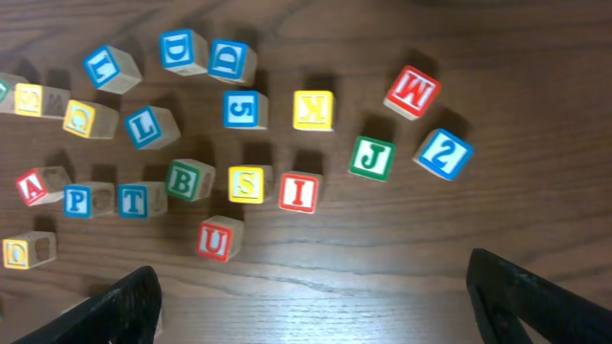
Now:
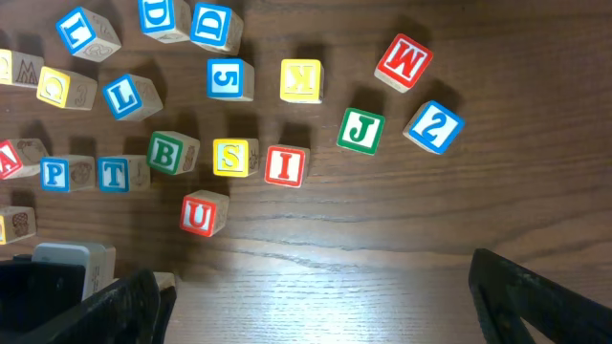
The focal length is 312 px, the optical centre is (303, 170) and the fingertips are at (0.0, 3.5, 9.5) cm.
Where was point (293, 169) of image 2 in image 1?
[307, 195]
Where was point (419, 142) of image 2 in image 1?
[429, 168]
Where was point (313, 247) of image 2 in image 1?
[326, 271]
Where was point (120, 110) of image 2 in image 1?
[140, 140]
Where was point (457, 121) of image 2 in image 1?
[466, 148]
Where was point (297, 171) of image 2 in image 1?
[311, 198]
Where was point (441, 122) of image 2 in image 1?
[450, 149]
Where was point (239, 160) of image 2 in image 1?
[254, 187]
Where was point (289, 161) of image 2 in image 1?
[302, 187]
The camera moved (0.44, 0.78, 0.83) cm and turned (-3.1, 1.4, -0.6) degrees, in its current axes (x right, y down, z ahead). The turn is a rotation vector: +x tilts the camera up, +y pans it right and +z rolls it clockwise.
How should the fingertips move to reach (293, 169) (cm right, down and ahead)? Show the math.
Same point in image 1: (307, 195)
Lens distortion: small
With the camera's turn undone = (307, 195) rotated by (3.1, -1.4, 0.6) degrees = (299, 178)
Parallax in y = 178 − 169 = 9 px, too small to triangulate
Depth by eye ≈ 24.6 cm
Right of the camera = (x − centre x) × depth / focal length = (293 − 303) × 24.6 / 312 = -0.8 cm
Down from the camera = (y − centre y) × depth / focal length = (169 − 170) × 24.6 / 312 = -0.1 cm
Offset = (right, down, depth) − fingertips = (-0.8, -0.1, 24.6) − (0.0, 3.5, 9.5) = (-0.8, -3.6, 15.1) cm
Would the fingertips close on that exact spot? no
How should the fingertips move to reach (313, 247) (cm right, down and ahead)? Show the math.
Same point in image 1: (326, 271)
Lens distortion: small
With the camera's turn undone = (326, 271) rotated by (3.1, -1.4, 0.6) degrees = (317, 253)
Parallax in y = 253 − 247 = 6 px, too small to triangulate
Depth by eye ≈ 28.2 cm
Right of the camera = (x − centre x) × depth / focal length = (313 − 303) × 28.2 / 312 = 0.9 cm
Down from the camera = (y − centre y) × depth / focal length = (247 − 170) × 28.2 / 312 = 7.0 cm
Offset = (right, down, depth) − fingertips = (0.9, 7.0, 28.2) − (0.0, 3.5, 9.5) = (0.9, 3.5, 18.7) cm
Would the fingertips close on that exact spot? no
